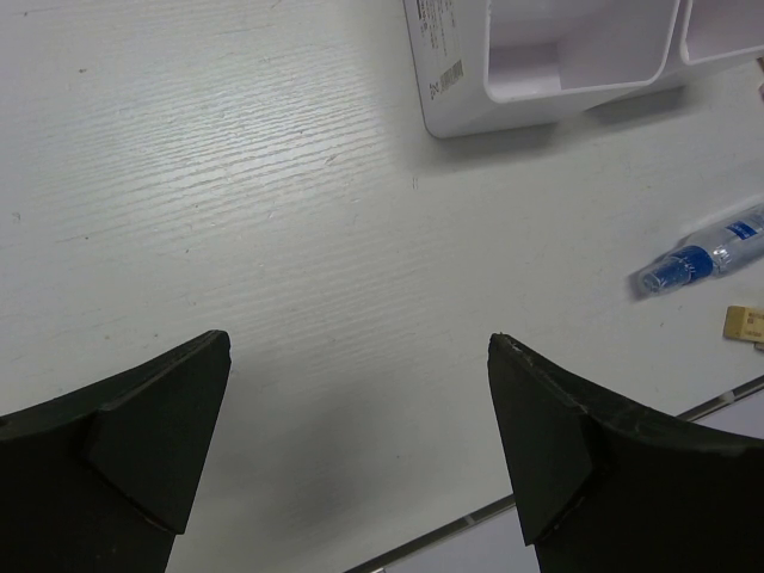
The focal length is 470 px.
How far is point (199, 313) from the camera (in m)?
0.240
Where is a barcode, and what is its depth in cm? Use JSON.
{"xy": [455, 74], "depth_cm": 21.3}
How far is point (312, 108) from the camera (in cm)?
24.7
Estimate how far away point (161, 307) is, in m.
0.235
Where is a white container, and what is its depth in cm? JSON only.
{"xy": [503, 65], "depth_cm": 27.1}
